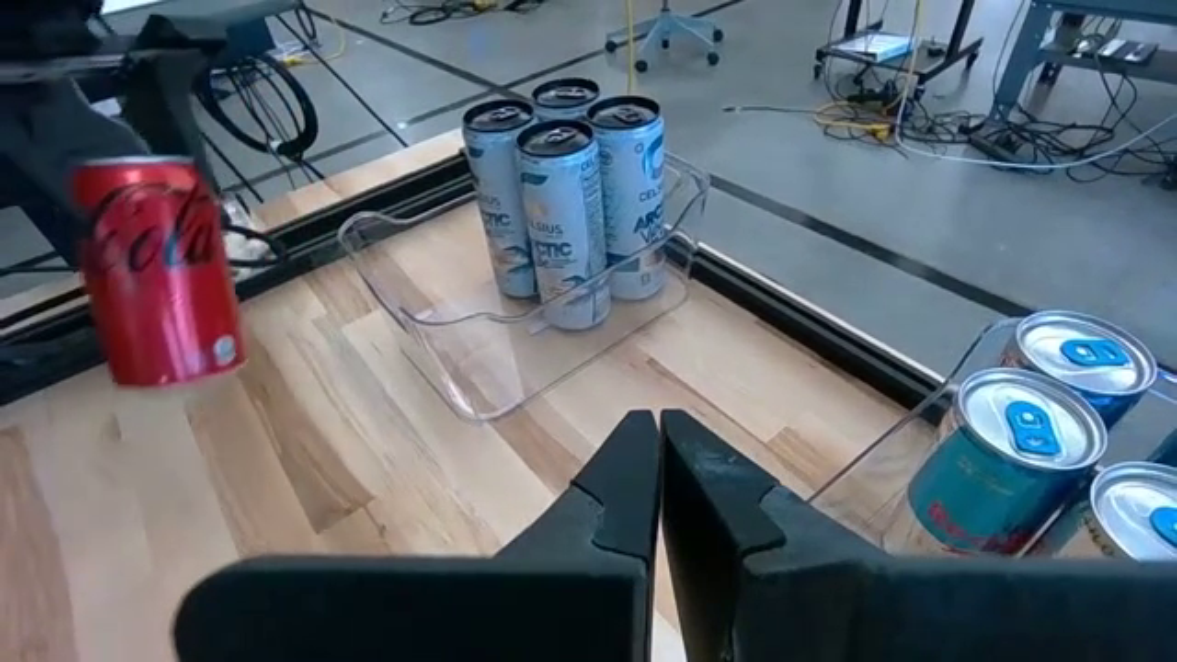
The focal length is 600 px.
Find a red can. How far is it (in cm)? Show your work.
Pixel: (157, 276)
Edge pixels: (135, 159), (176, 381)
Apparent span = sqrt((176 - 135)^2 + (381 - 159)^2) = 226 px
Physical span: about 11.3 cm
Distance = focal length * physical span / apparent span = 600 * 11.3 / 226 = 30.0 cm
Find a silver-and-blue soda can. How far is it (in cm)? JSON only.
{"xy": [622, 116], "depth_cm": 43.3}
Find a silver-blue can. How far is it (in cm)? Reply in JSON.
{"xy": [1016, 456], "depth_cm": 22.8}
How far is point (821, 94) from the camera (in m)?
2.833
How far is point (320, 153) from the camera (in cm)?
281.3
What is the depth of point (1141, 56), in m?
2.177
